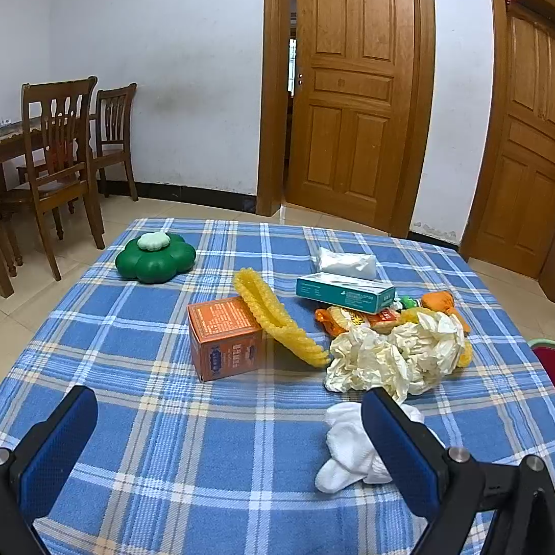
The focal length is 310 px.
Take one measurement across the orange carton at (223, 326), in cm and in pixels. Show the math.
Actual size ≈ 5.9 cm
Opposite edges: (219, 300), (232, 374)
Size in pixels = √((232 - 219)² + (374 - 300)²) = 75 px
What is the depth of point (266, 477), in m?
0.174
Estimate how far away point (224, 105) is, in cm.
169.5
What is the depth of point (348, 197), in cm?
193.9
